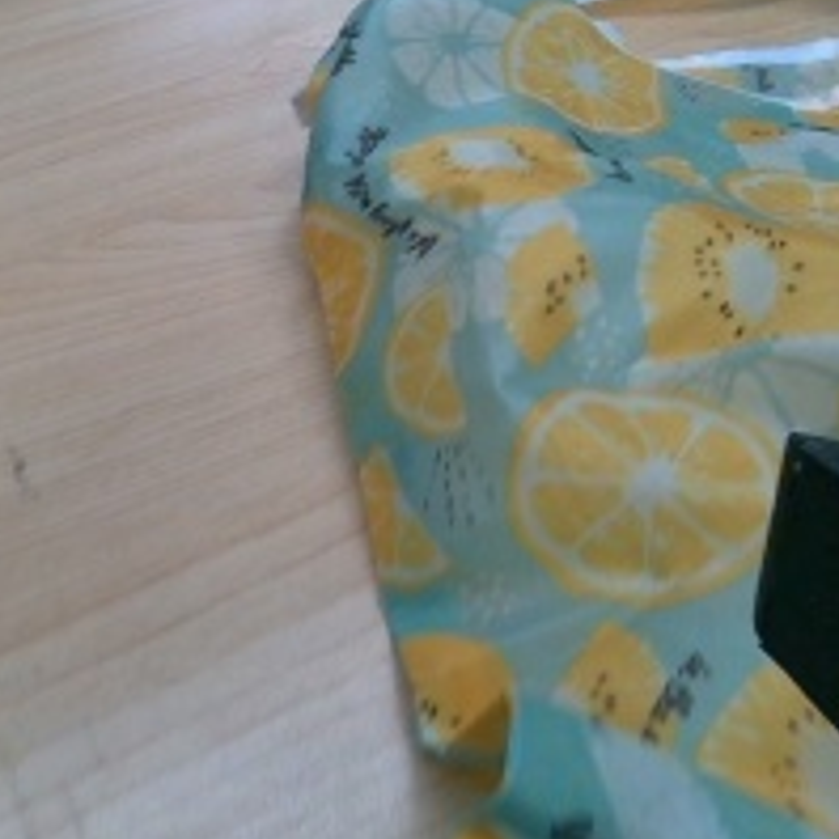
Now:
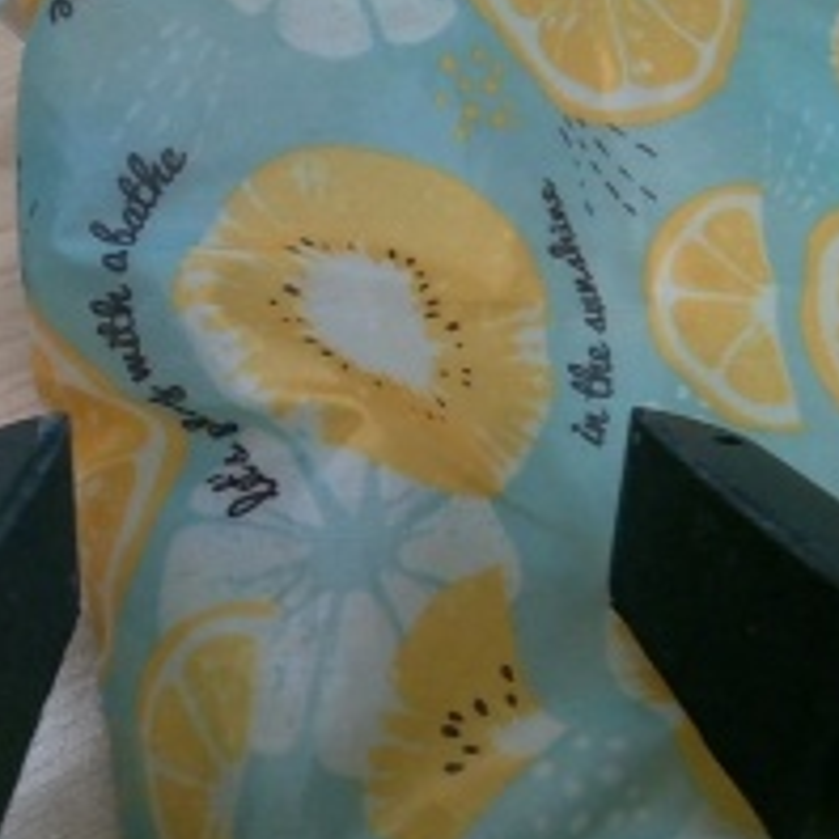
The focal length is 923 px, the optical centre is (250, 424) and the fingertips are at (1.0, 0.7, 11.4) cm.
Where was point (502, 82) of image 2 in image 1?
[542, 113]
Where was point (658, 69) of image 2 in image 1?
[621, 122]
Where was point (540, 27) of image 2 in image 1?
[554, 101]
